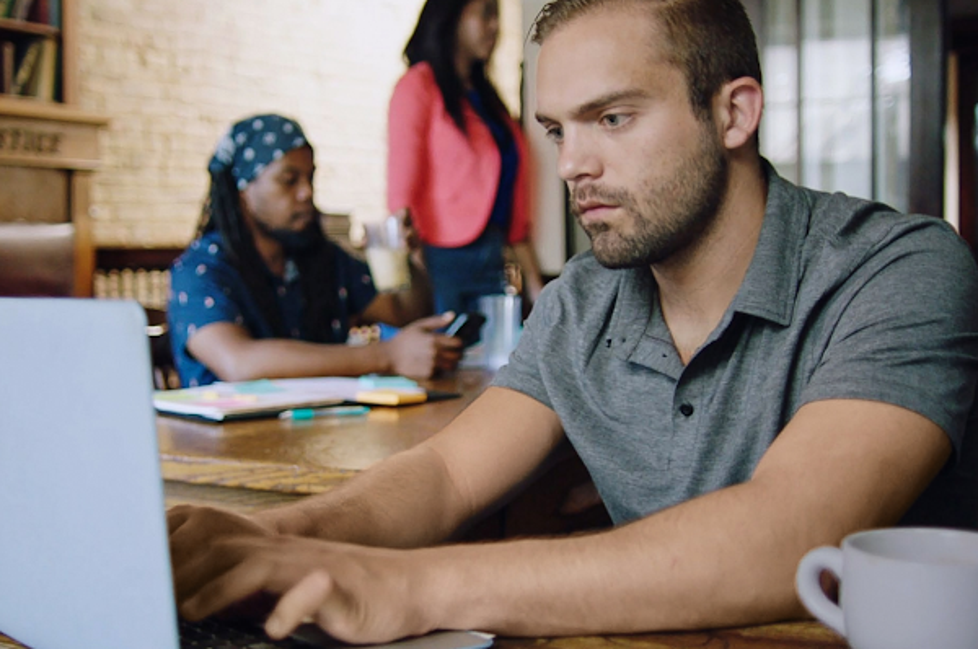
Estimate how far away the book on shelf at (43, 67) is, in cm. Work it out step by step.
Edge pixels: (44, 38), (40, 100)
Physical span ~ 24.5 cm
Apparent span = sqrt((44 - 40)**2 + (100 - 38)**2) = 62 px
Focal length ~ 1000 px
Distance = focal length * physical span / apparent span = 1000 * 24.5 / 62 = 395.2 cm
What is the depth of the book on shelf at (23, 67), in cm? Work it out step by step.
Edge pixels: (36, 40), (16, 94)
Physical span ~ 23.1 cm
Apparent span = sqrt((36 - 16)**2 + (94 - 40)**2) = 58 px
Distance = focal length * physical span / apparent span = 1000 * 23.1 / 58 = 398.3 cm
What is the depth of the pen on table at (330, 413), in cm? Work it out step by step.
Edge pixels: (279, 415), (369, 410)
Physical span ~ 13.1 cm
Apparent span = sqrt((369 - 279)**2 + (415 - 410)**2) = 90 px
Distance = focal length * physical span / apparent span = 1000 * 13.1 / 90 = 145.6 cm
